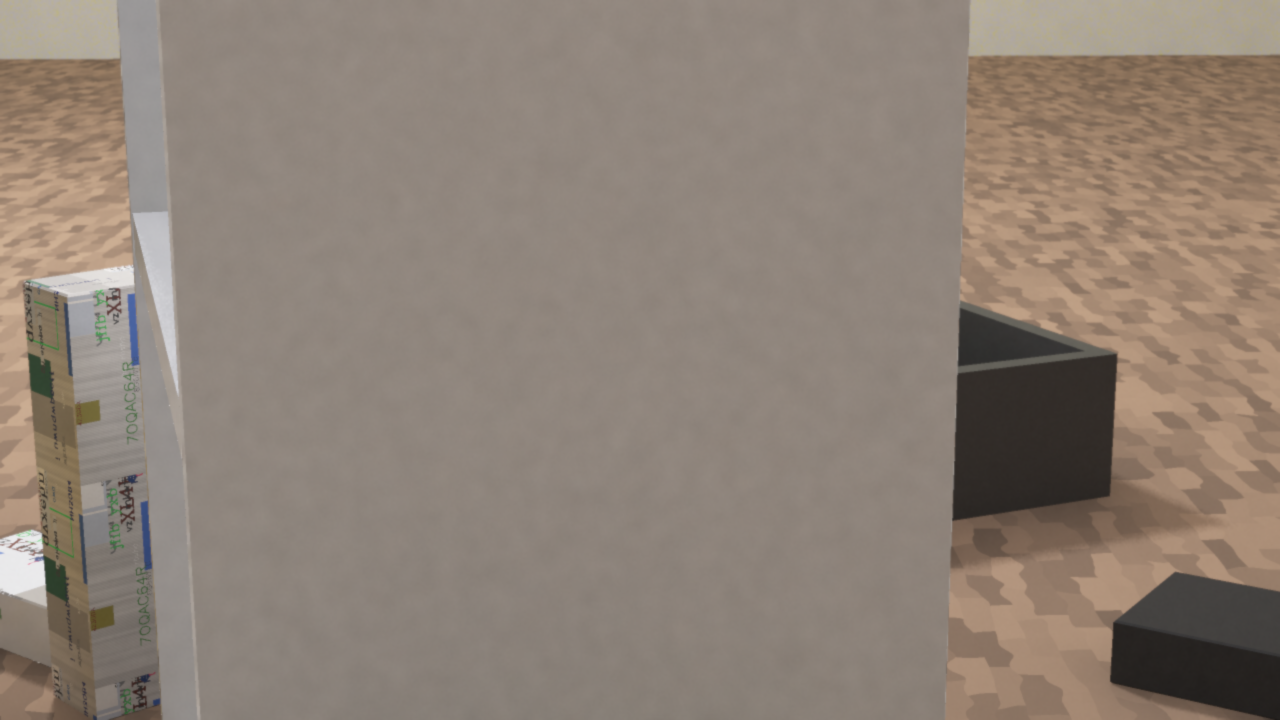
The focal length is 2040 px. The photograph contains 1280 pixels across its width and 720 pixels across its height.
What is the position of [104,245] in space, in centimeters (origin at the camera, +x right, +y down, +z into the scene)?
(-45.6, -9.7, 173.7)

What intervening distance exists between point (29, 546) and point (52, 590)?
0.387 feet

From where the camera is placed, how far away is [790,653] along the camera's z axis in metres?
0.474

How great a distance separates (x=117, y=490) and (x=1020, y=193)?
137.7 cm

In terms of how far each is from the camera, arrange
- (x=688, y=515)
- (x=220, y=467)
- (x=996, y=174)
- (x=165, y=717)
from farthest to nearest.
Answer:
(x=996, y=174), (x=165, y=717), (x=688, y=515), (x=220, y=467)

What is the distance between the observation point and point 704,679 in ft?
1.541

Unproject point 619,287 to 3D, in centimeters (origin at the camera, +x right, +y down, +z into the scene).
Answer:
(-0.4, -1.6, 44.3)

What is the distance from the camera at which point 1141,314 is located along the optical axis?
1.462 meters

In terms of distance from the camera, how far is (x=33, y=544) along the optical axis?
0.893m

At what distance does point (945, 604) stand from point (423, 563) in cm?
12.6

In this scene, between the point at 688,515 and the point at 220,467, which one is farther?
the point at 688,515

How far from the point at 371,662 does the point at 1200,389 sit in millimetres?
904

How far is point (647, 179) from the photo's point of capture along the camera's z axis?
43.9 centimetres

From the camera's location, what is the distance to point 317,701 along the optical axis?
1.461 ft

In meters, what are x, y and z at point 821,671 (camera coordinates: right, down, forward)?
(0.042, 0.073, 0.478)

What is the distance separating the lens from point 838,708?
48.1 cm

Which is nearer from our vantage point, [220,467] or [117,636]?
[220,467]

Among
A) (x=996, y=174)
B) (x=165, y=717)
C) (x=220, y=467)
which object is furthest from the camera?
(x=996, y=174)

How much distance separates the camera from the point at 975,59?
334.6 cm

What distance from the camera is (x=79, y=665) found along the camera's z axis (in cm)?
77.4

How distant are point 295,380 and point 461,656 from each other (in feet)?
0.242

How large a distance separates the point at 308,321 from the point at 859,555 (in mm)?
140

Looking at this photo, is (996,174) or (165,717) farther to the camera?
(996,174)
